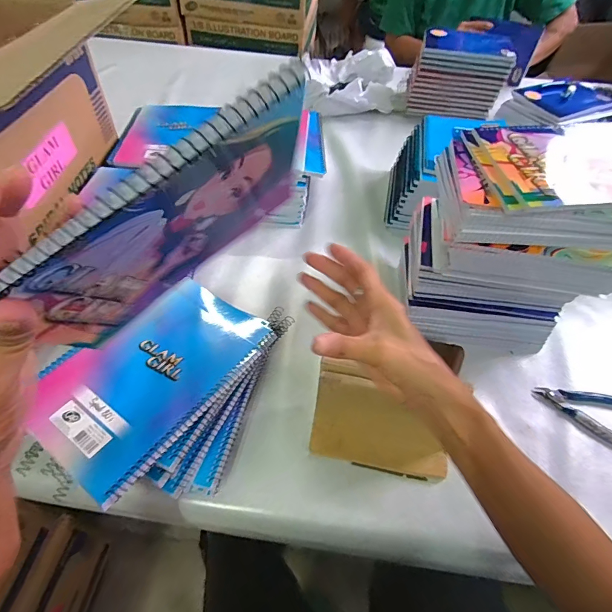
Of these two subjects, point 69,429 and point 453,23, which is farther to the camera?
point 453,23

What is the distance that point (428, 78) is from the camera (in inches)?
37.02

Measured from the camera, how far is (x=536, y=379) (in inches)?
20.89

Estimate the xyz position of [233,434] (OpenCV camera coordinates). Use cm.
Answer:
(-8.1, 14.5, 43.2)

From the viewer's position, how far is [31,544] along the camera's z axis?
680 millimetres

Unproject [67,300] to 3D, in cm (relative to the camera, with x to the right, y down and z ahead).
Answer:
(-13.4, -0.3, 21.6)

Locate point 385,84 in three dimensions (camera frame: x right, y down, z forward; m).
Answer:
(0.224, -0.625, 1.083)

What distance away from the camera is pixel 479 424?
0.302 metres

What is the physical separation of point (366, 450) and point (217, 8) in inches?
57.99

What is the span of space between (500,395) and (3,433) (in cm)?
51.6

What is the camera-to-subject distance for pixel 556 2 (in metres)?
1.152

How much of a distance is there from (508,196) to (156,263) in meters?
0.340

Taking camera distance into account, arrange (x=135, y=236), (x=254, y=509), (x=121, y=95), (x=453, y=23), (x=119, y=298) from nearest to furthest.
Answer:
(x=135, y=236) < (x=119, y=298) < (x=254, y=509) < (x=121, y=95) < (x=453, y=23)

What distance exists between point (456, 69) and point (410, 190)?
476 mm

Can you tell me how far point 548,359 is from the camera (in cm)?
55.2

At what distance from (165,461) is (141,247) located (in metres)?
0.226

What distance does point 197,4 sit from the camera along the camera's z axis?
4.185 ft

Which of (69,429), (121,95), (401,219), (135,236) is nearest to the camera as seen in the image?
(135,236)

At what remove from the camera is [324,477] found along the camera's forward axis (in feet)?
1.438

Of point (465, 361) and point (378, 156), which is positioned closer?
point (465, 361)

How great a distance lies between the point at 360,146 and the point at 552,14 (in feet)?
2.814

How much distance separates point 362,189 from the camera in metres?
0.759

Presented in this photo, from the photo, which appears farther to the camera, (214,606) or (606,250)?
(214,606)
